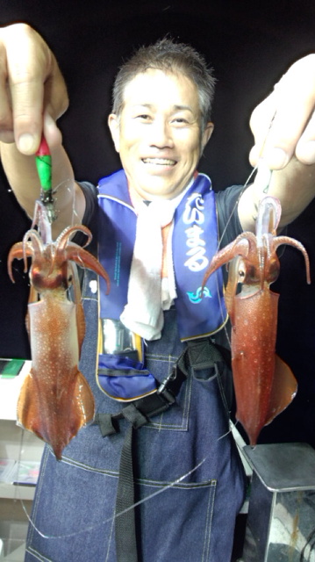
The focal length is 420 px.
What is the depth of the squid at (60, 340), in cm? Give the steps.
Edges: (40, 236), (55, 456)
Physical size: about 18.4 cm
Size in the image = sqrt((55 - 40)^2 + (456 - 236)^2) = 221 px
Depth = focal length * physical size / size in the image = 420 * 18.4 / 221 = 35.0 cm
